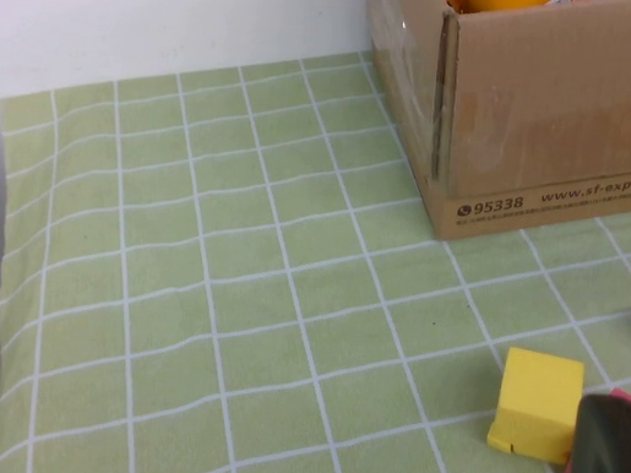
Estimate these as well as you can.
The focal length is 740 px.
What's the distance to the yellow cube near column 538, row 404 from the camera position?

Approx. 34.5 centimetres

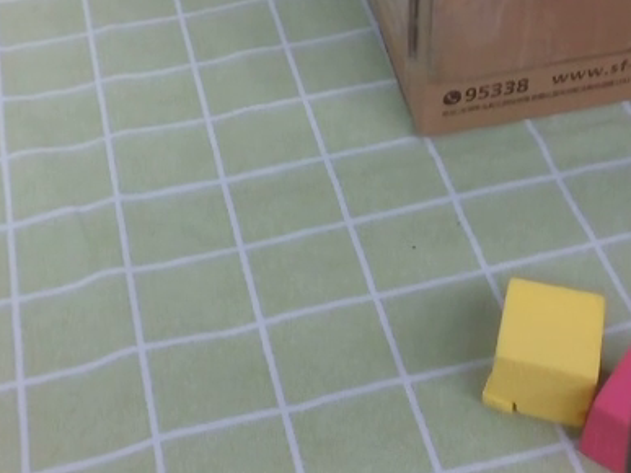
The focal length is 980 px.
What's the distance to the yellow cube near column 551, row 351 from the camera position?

Approx. 36.5 centimetres

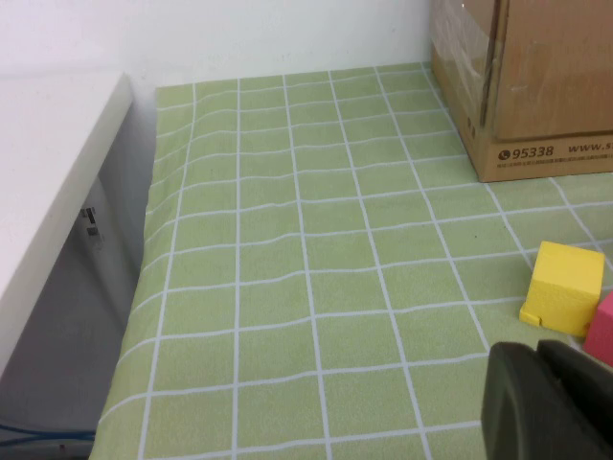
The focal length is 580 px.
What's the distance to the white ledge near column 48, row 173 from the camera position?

Approx. 50.4 centimetres

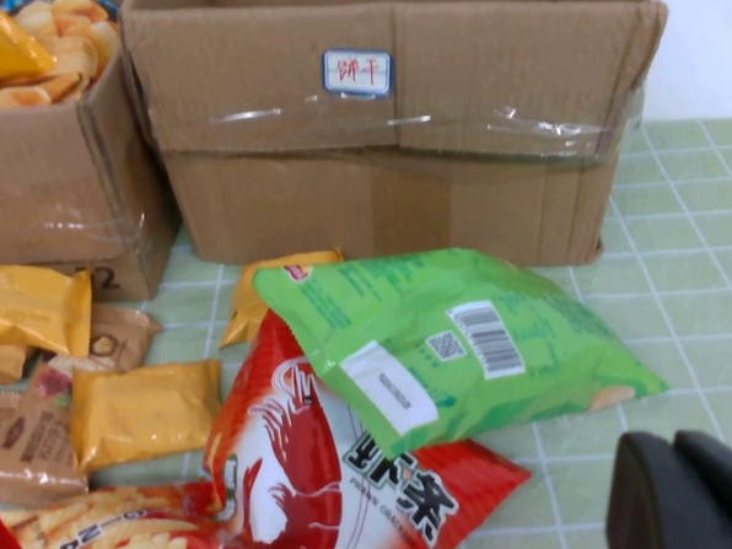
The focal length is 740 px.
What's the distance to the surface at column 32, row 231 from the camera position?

Approx. 45.0 centimetres

